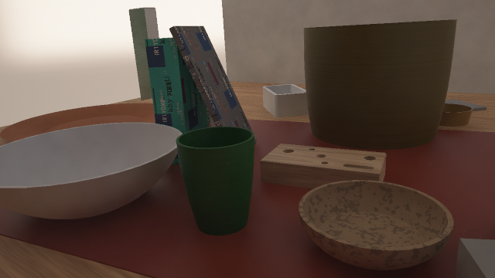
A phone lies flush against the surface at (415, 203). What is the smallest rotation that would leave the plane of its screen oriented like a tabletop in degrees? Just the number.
70

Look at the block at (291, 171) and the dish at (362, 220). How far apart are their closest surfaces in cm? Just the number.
2.3

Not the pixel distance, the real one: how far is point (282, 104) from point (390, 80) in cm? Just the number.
22.4

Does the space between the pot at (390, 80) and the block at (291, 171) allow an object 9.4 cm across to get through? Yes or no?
No.

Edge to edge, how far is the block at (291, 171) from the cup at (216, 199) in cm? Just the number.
5.5

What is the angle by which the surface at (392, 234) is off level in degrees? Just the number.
0

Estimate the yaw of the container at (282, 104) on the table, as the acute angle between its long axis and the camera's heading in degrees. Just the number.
9

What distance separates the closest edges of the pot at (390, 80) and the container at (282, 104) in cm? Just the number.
5.1

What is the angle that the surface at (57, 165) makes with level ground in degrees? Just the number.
44

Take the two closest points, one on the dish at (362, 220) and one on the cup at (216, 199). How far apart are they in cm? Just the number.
3.5

